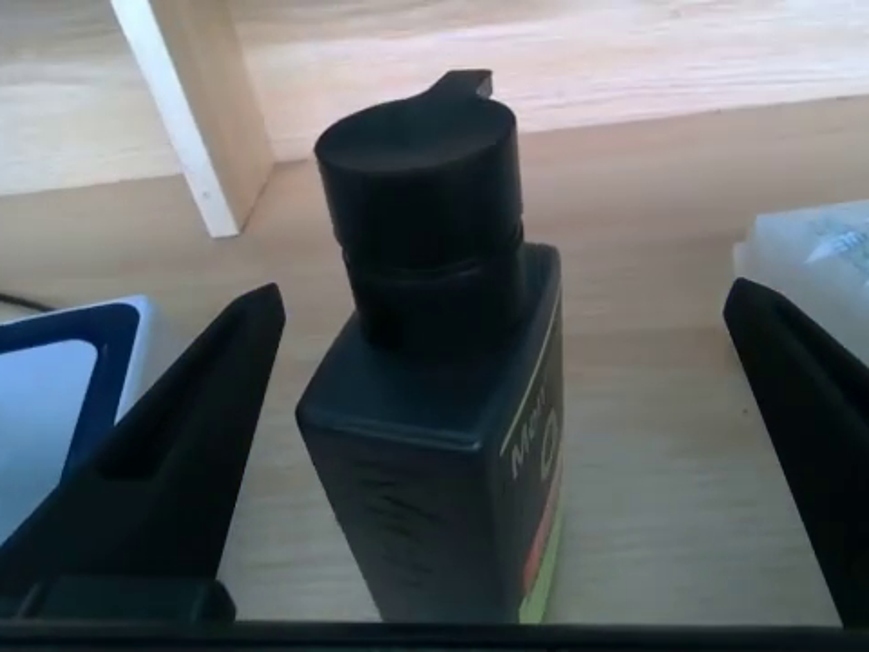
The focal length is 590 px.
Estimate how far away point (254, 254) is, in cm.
31.6
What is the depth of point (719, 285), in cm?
26.0
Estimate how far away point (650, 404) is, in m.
0.217
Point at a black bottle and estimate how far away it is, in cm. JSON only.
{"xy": [433, 399], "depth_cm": 9.5}
